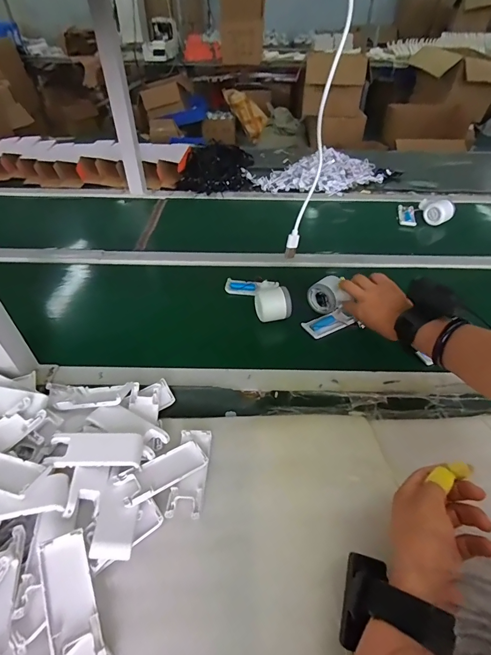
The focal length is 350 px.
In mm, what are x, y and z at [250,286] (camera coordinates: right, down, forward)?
(11, -82, 705)

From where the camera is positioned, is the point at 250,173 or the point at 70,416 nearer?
the point at 70,416

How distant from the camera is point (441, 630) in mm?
268

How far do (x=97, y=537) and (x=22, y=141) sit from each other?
133.3 centimetres

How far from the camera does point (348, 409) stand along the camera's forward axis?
502mm

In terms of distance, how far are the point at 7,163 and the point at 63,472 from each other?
1.123m

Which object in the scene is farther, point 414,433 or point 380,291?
point 380,291

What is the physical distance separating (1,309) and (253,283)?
16.56 inches

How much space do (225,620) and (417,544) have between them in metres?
0.185

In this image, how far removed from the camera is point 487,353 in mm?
389

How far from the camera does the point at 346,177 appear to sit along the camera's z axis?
3.572 feet

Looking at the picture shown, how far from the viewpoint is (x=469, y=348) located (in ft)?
1.336

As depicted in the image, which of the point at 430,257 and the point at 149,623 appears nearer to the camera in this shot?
the point at 149,623

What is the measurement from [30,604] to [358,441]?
38.3cm

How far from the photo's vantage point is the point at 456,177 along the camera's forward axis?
4.877 feet

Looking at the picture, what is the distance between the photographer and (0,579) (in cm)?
32.0

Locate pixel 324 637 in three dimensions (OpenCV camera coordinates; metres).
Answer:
(0.070, 0.272, 0.309)

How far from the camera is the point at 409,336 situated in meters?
0.498

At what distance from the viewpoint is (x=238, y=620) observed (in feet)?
1.046

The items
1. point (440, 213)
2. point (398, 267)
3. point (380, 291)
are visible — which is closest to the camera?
point (380, 291)

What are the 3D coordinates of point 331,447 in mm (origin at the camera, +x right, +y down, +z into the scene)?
(109, 153, 450)

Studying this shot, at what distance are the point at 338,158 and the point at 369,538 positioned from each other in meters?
1.096

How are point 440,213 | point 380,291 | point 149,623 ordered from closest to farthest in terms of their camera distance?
point 149,623 → point 380,291 → point 440,213
